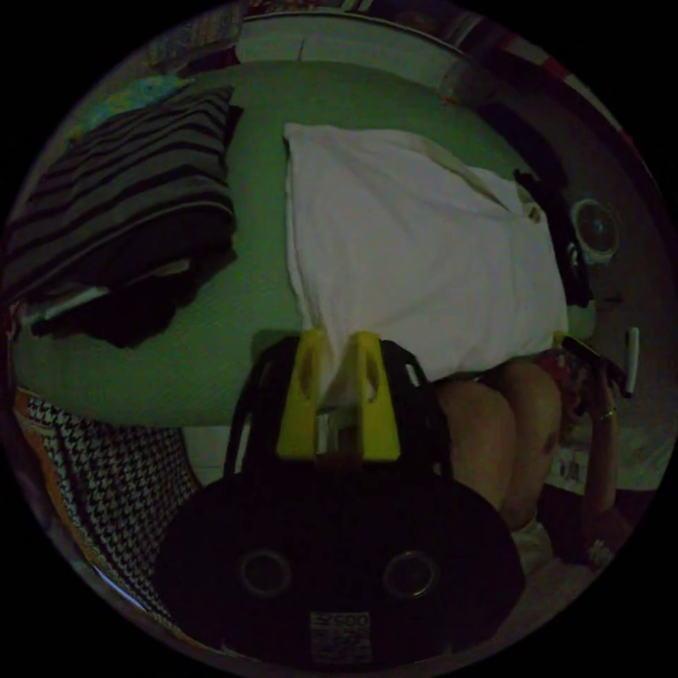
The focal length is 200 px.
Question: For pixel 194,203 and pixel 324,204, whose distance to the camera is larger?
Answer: pixel 324,204

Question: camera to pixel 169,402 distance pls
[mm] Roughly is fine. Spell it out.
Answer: two hundred eight millimetres

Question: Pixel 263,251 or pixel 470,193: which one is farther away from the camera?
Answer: pixel 470,193

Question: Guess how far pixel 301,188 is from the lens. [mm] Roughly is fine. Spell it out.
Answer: two hundred twenty-seven millimetres

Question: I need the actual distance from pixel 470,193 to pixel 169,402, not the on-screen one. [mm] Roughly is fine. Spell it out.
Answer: six hundred seventy-two millimetres

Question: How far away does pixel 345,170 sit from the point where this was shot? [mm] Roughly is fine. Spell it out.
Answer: two hundred forty-three millimetres

